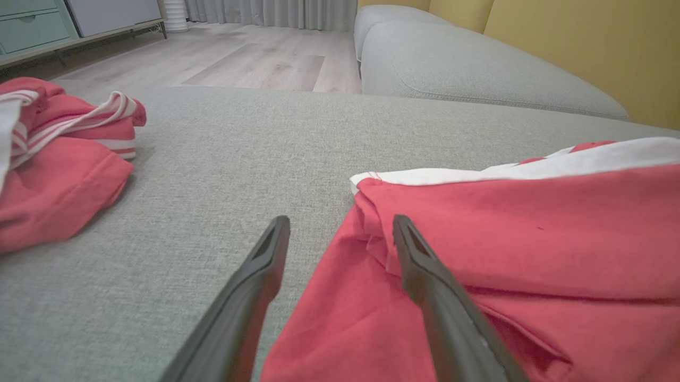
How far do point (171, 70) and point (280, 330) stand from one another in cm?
199.8

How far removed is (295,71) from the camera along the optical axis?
170.4 cm

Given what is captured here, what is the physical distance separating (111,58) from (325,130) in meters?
2.365

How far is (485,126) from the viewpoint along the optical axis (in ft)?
0.900

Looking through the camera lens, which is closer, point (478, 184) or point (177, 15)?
point (478, 184)

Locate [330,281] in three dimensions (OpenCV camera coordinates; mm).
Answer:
(-5, 37, 121)

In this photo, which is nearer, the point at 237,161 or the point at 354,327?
the point at 354,327

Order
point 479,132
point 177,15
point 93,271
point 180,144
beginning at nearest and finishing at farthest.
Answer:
point 93,271, point 180,144, point 479,132, point 177,15

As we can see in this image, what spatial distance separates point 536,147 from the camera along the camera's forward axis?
0.243 meters

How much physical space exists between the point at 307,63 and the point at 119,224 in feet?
6.644

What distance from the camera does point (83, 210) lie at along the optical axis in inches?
5.77

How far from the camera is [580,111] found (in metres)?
0.529

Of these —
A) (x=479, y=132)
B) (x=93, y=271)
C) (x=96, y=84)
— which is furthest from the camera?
(x=96, y=84)

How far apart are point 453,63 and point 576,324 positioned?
65.8 centimetres

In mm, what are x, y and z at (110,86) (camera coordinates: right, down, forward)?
(-1228, -624, 1325)

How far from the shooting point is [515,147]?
24.1 cm

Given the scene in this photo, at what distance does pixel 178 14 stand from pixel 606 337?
3.481m

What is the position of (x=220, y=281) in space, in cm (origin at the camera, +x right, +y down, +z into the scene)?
(-6.1, 4.0, 13.1)

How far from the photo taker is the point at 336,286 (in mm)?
122

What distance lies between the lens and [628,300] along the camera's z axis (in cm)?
11.4

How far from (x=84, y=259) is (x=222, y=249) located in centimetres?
7.5

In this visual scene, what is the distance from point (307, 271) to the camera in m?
0.136

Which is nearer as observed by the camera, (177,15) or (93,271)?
(93,271)
